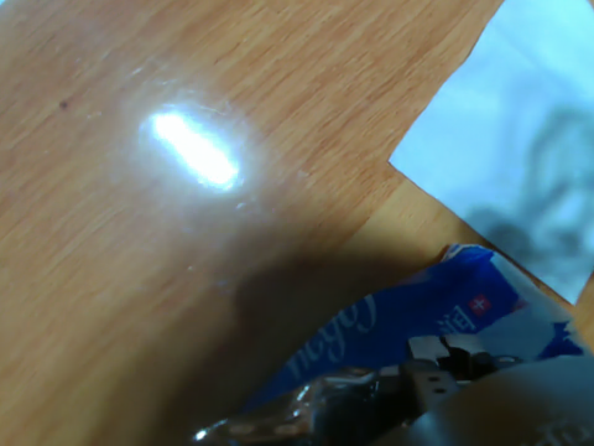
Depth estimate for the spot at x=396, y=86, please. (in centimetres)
25.0 cm, roughly.
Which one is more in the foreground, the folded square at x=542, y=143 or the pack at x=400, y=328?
The pack is nearer the lens.
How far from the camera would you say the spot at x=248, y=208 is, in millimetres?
Close to 243 mm.
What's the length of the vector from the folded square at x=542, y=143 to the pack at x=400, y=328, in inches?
Somewhere around 4.6 in.
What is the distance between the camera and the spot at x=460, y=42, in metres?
That's 0.254 m.
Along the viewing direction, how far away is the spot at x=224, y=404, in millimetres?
Depth: 243 mm.
